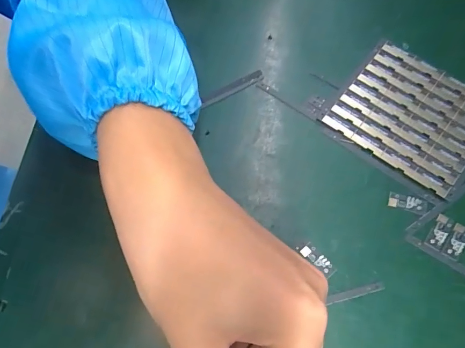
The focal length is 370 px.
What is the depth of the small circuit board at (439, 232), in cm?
25.0
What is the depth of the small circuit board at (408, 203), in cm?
25.6
